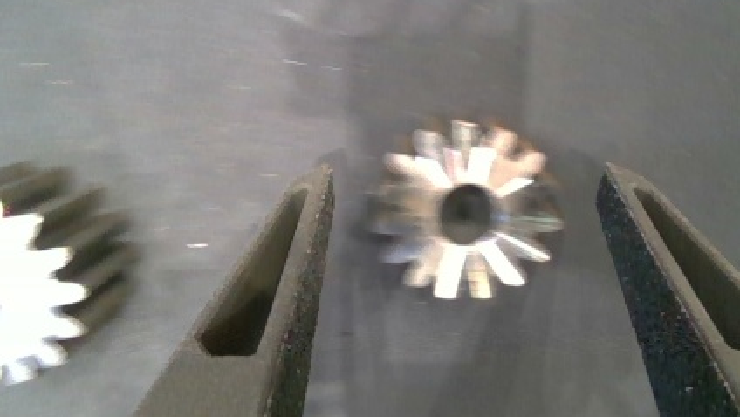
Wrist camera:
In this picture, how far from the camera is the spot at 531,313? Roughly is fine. Roughly 159 millimeters.
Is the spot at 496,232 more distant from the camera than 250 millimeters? nope
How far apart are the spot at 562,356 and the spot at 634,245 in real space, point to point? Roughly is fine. Looks like 74 millimeters.
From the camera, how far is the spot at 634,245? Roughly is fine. 98 millimeters.
